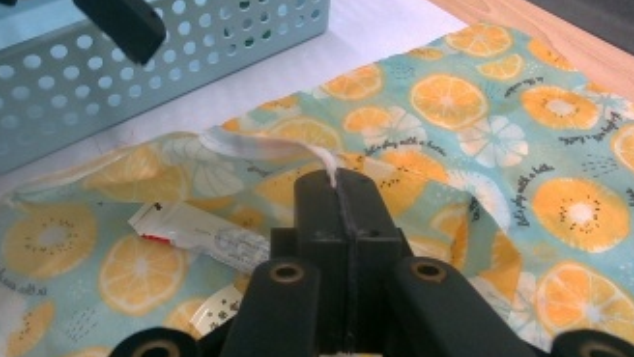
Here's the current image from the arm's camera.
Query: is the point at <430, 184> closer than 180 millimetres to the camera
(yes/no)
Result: No.
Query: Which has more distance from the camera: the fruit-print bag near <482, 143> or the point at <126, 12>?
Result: The fruit-print bag near <482, 143>.
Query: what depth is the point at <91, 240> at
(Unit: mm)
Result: Approx. 233 millimetres.
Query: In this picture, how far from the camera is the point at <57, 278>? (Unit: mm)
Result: Approx. 219 millimetres.
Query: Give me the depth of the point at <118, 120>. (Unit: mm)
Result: Approx. 284 millimetres.
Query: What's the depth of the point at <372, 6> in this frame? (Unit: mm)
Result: Approx. 371 millimetres.
